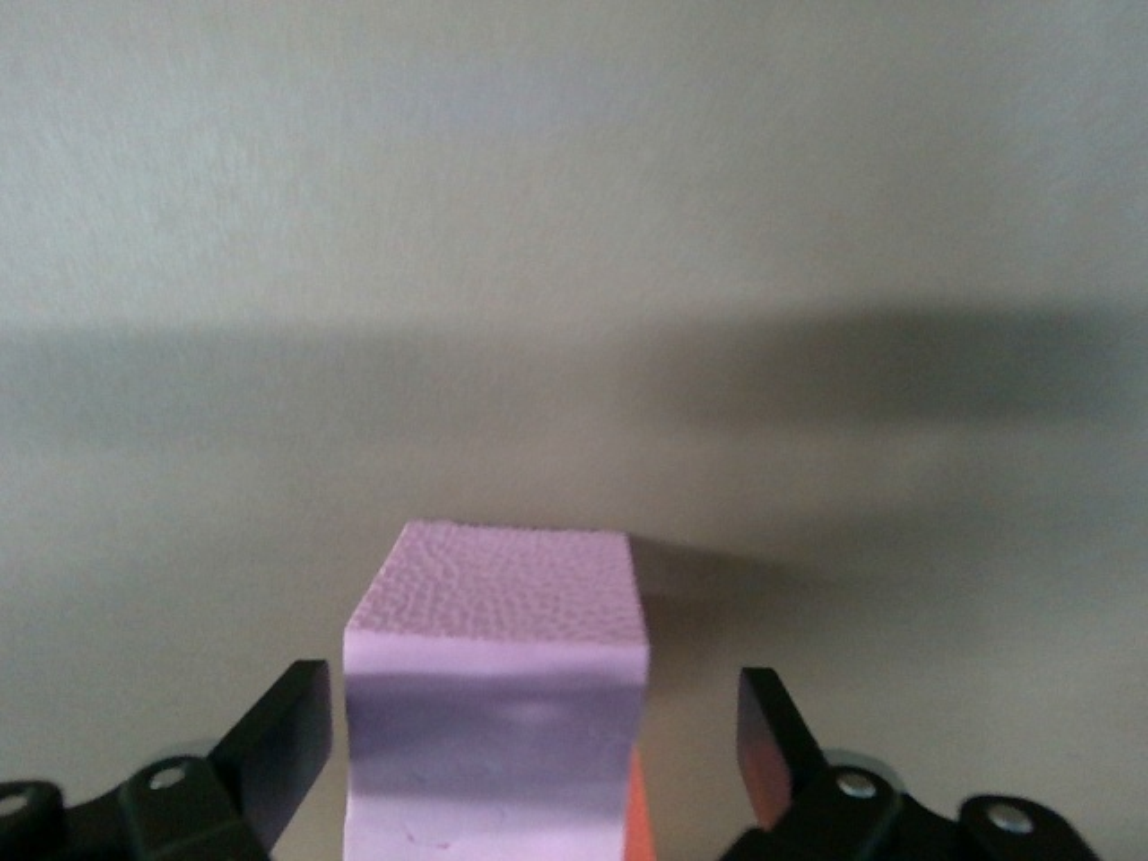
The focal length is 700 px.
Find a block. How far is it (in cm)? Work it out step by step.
Location: (495, 653)
Opposite edges: (347, 691), (643, 691)
Size in the image = 643 - 347 = 296 px
Actual size: about 5.4 cm
Depth = focal length * actual size / size in the image = 700 * 5.4 / 296 = 12.8 cm
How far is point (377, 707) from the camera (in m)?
0.13
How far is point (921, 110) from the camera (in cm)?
16.4
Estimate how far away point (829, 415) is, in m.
0.18
